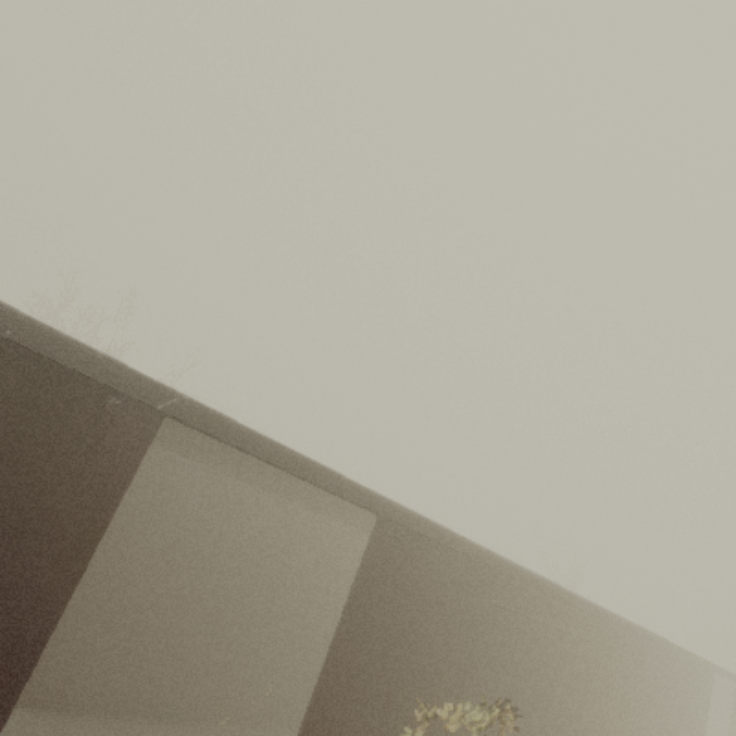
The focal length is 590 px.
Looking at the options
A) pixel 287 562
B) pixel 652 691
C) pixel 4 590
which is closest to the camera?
pixel 4 590

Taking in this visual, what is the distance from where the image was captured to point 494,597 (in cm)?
828

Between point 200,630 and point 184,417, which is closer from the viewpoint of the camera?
point 184,417

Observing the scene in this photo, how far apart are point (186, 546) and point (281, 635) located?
2.46m

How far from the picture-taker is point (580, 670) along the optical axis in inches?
399

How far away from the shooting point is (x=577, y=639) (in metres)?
10.0

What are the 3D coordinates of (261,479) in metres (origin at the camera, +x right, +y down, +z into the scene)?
(-1.57, 1.74, 9.23)

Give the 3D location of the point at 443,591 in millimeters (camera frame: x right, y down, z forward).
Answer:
(1000, 2897, 7460)

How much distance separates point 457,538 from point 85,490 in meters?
4.47

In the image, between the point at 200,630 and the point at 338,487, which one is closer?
the point at 338,487

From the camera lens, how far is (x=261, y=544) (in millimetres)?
9600

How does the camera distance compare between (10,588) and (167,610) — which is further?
(167,610)

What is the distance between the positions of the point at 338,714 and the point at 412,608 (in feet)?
4.54

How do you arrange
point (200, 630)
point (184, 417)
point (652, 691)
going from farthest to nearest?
point (652, 691) > point (200, 630) > point (184, 417)

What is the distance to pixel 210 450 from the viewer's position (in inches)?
333

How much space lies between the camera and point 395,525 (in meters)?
6.85

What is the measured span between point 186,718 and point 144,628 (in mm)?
1610

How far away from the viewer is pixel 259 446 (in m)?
5.46

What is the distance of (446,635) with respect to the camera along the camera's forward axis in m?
7.53

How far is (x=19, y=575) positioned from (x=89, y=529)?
19.5 inches

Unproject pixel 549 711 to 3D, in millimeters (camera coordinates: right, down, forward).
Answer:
(3049, 5728, 9419)

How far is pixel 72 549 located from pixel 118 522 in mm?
3835

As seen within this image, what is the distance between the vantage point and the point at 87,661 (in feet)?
26.1
